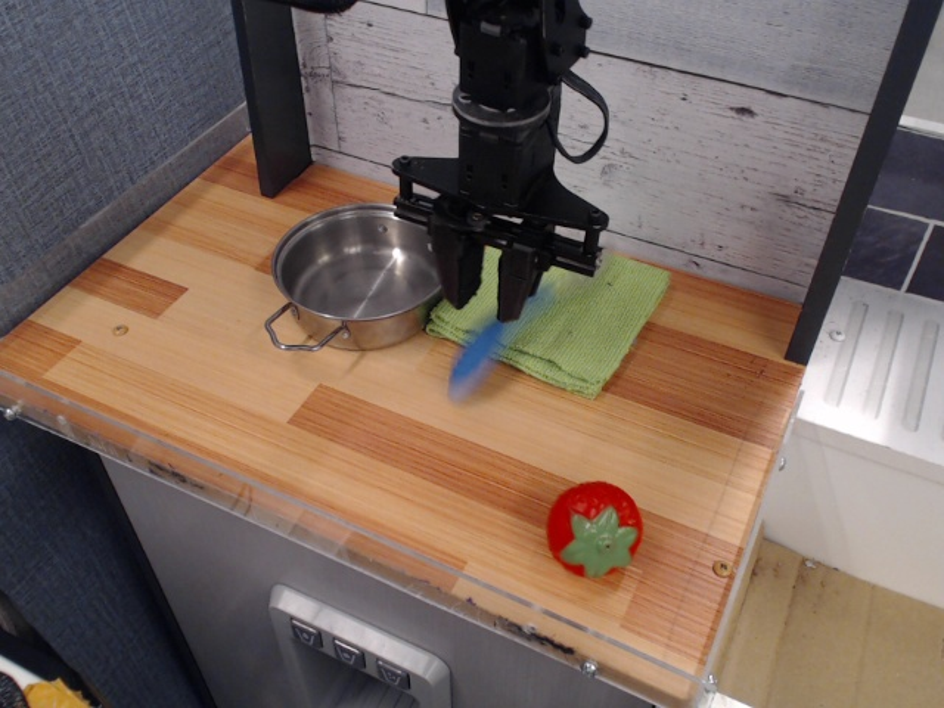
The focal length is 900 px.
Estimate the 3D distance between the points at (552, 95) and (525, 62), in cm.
4.3
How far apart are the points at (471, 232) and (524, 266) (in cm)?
3.2
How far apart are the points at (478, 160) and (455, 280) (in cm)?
6.9
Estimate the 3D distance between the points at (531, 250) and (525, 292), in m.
0.025
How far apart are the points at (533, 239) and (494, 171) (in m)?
0.037
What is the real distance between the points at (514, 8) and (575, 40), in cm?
2.7
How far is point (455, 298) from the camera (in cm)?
43.2
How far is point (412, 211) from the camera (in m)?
0.418
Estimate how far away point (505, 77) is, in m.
0.343
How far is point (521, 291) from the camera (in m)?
0.408
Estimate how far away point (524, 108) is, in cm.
35.1
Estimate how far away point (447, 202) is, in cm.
40.6
